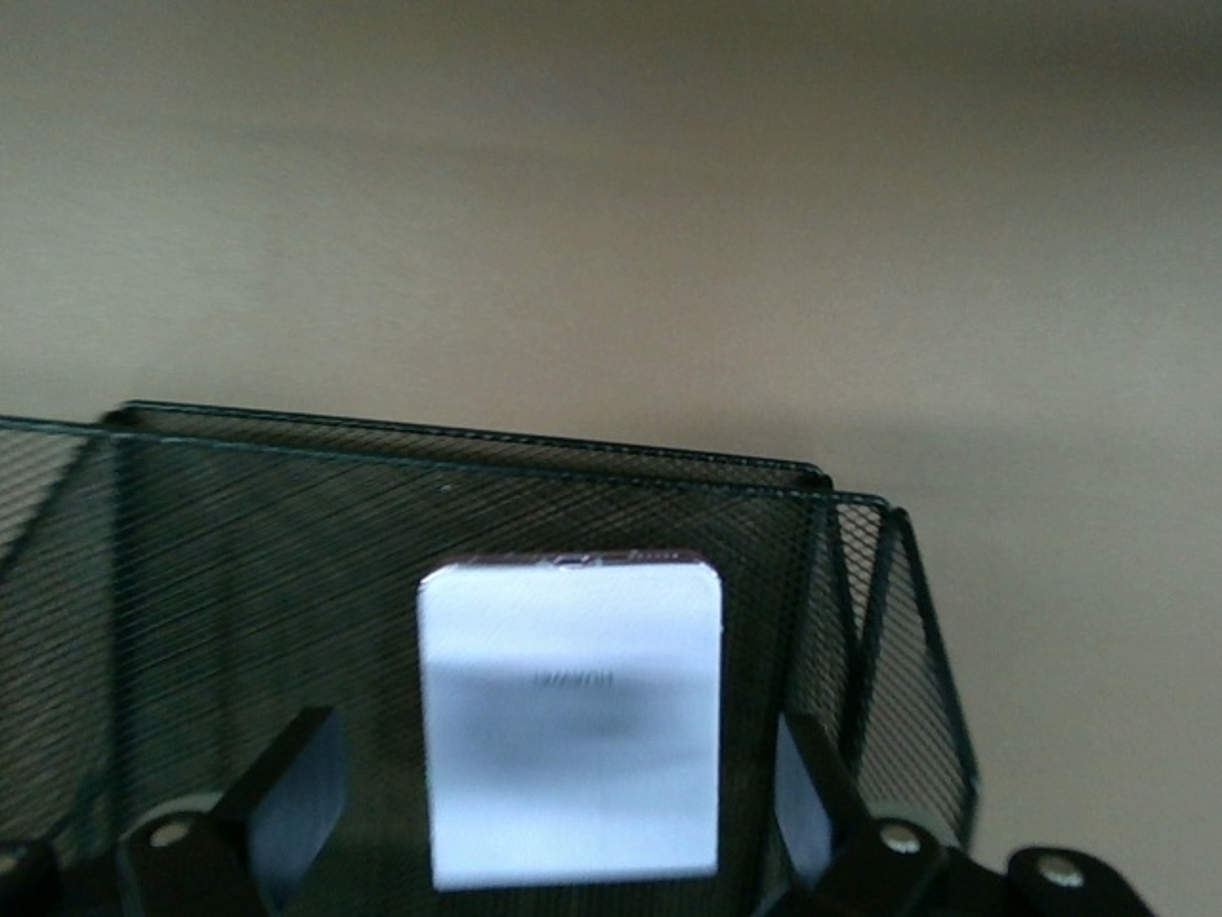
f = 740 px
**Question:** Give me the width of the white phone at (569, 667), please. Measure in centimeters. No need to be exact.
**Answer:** The span of the white phone at (569, 667) from edge to edge is 7 centimeters.

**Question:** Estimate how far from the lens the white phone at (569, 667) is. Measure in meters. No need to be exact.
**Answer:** Along the camera's viewing axis, the white phone at (569, 667) is 0.18 meters out.

